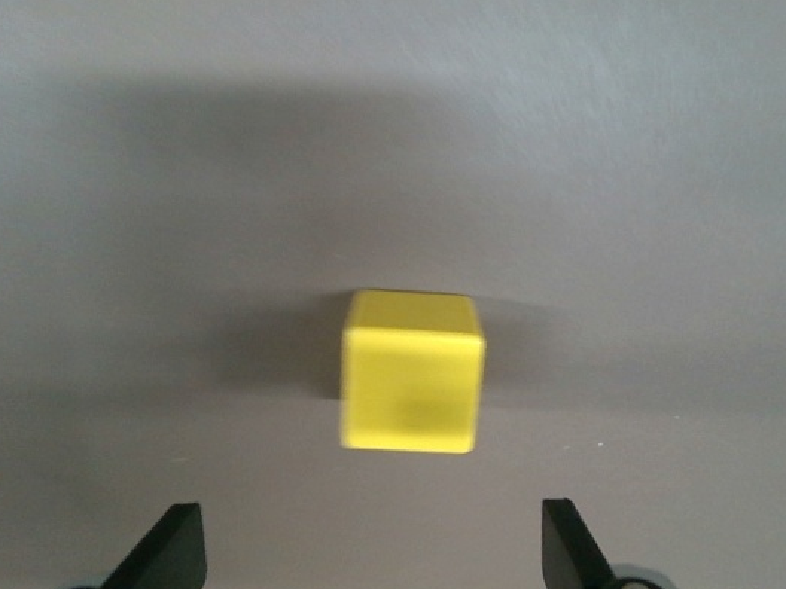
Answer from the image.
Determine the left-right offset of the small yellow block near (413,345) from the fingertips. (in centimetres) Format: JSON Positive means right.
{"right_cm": 1.2}
